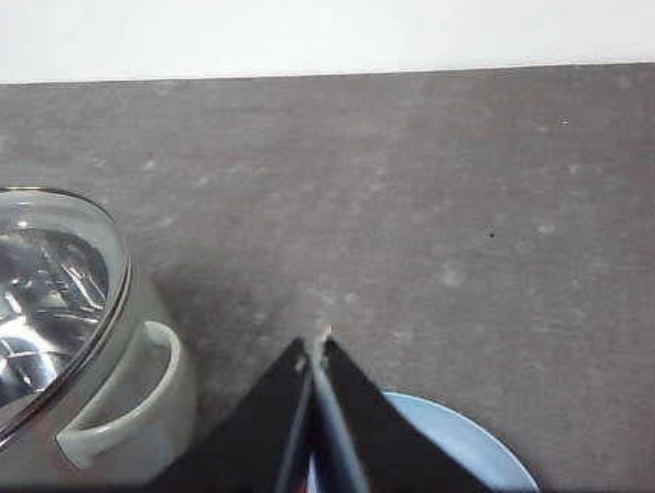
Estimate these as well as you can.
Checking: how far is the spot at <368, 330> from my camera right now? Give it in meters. 0.478 m
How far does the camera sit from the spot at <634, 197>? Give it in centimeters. 53.4 cm
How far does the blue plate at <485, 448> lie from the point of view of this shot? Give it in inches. 14.6 in
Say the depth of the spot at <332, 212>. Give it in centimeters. 59.4 cm
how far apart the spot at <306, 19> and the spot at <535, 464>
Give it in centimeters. 56.8 cm
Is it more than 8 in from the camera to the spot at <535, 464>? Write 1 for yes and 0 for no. 1
